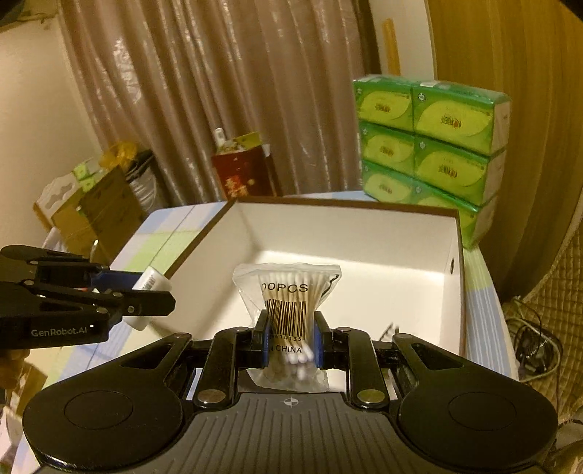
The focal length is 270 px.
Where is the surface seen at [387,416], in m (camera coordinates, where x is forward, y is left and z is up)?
(0.049, -0.021, -0.036)

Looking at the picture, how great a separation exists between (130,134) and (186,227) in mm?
1336

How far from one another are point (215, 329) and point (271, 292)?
289mm

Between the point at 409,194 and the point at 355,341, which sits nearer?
the point at 355,341

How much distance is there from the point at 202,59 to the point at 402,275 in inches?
53.09

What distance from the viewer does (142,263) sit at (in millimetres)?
554

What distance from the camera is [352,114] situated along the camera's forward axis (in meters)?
1.205

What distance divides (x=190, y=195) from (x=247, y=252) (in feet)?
4.430

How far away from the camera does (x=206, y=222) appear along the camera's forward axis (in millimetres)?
620

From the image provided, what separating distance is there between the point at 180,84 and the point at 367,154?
1.176m

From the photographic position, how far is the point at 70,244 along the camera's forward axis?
0.986 metres

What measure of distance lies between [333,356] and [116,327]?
1.613 ft

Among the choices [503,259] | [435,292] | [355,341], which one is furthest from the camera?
[503,259]

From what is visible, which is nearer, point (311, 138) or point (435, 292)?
point (435, 292)

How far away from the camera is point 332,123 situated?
1.269 m

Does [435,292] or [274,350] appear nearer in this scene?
[274,350]

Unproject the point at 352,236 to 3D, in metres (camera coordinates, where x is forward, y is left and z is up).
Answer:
(0.391, -0.090, 0.024)

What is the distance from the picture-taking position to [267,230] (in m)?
0.459

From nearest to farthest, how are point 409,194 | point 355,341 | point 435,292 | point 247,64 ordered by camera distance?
point 355,341
point 435,292
point 409,194
point 247,64

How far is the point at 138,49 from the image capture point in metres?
1.029

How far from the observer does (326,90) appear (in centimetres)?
114.9

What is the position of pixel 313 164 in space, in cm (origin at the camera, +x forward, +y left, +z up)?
(144.9, -12.5, 48.1)

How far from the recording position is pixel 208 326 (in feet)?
1.291
